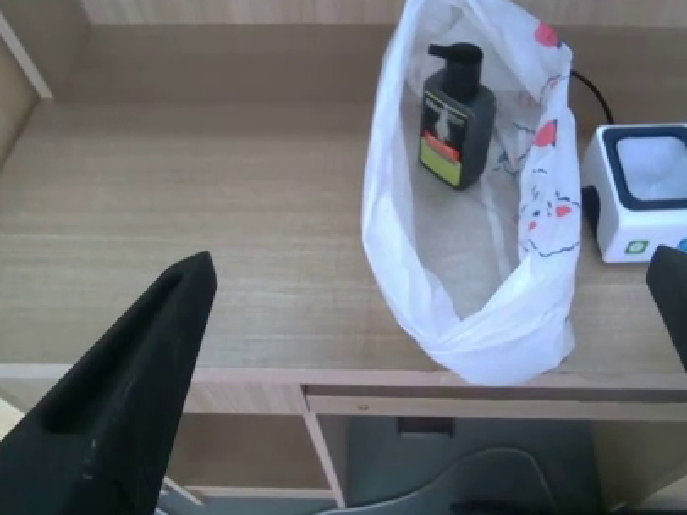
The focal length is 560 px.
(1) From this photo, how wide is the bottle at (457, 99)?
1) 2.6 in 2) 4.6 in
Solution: 1
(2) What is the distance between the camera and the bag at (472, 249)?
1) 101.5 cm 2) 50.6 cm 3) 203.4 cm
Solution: 2
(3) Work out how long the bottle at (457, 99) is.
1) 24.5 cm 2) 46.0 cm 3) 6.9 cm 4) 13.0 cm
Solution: 4
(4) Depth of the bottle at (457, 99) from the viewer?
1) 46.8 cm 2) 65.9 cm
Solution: 1
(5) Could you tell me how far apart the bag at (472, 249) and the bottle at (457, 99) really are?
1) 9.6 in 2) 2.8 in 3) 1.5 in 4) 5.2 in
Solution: 4
